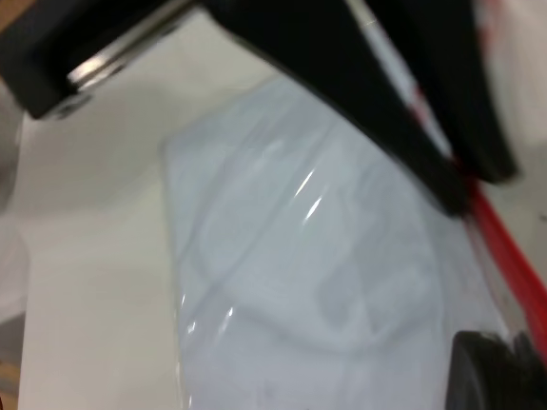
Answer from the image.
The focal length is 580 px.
Q: Determine whether the surface at (x=96, y=338) is located at a distance greater than 10 centimeters from the camera.
(a) Yes (b) No
A: (a) Yes
Q: Determine whether the surface at (x=344, y=272) is located at a distance greater than 70 centimeters from the camera.
(a) No (b) Yes
A: (a) No
Q: Determine whether the surface at (x=37, y=355) is located at a distance greater than 30 centimeters from the camera.
(a) No (b) Yes
A: (b) Yes
